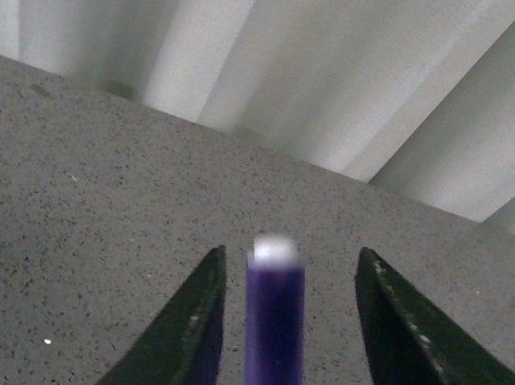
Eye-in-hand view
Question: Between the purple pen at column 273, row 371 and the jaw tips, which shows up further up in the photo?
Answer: the jaw tips

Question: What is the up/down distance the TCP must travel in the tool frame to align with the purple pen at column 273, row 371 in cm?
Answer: 2 down

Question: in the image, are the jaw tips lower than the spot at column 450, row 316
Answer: no

